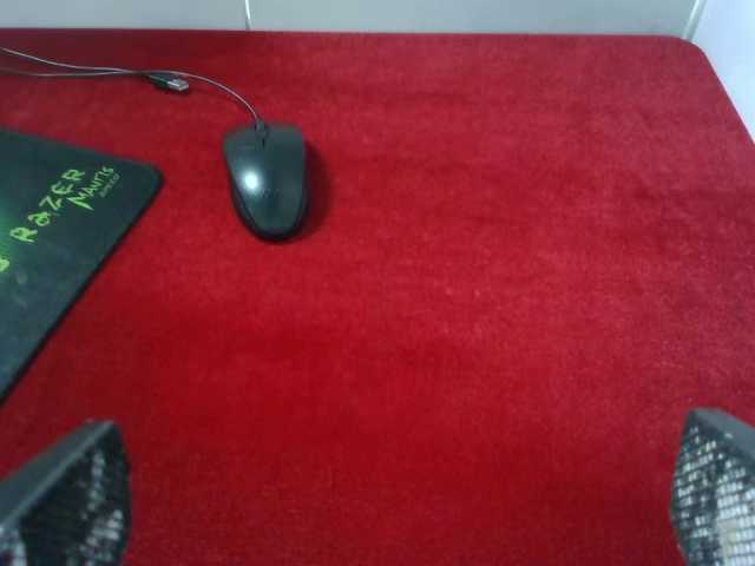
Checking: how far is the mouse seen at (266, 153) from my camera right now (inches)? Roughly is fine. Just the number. 19
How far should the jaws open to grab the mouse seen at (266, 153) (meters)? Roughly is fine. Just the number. 0.05
